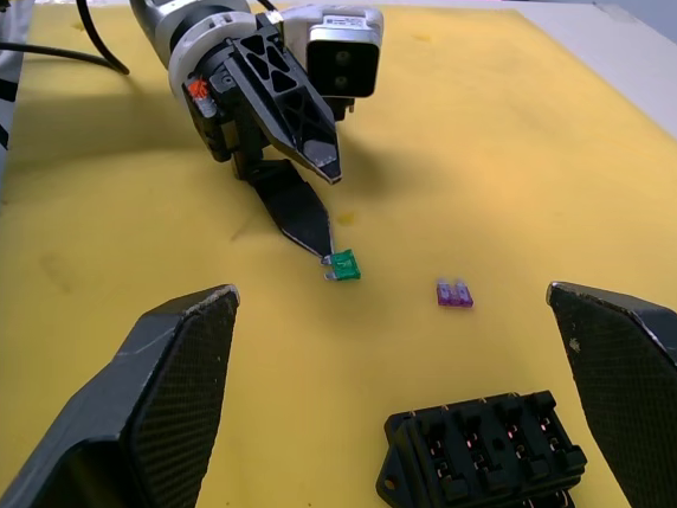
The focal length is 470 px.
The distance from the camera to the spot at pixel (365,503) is seventeen centimetres.
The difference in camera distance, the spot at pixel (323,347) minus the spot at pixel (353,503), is four centimetres.
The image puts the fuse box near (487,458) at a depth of sixteen centimetres.
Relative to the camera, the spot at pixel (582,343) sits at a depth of nine centimetres.
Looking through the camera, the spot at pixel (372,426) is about nineteen centimetres away.
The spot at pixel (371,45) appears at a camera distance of twenty-four centimetres.
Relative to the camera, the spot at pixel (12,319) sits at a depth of twenty centimetres.
